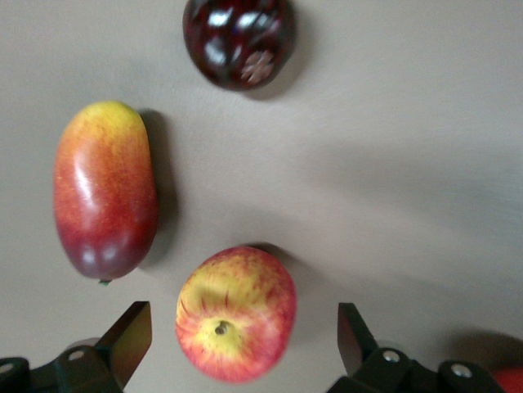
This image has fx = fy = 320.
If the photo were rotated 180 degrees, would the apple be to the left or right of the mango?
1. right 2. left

2. left

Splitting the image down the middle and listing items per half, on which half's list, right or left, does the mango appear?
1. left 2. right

1. left

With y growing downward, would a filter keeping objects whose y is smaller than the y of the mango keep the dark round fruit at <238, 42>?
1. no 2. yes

2. yes

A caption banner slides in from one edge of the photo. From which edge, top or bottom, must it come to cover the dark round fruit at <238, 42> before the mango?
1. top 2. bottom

1. top

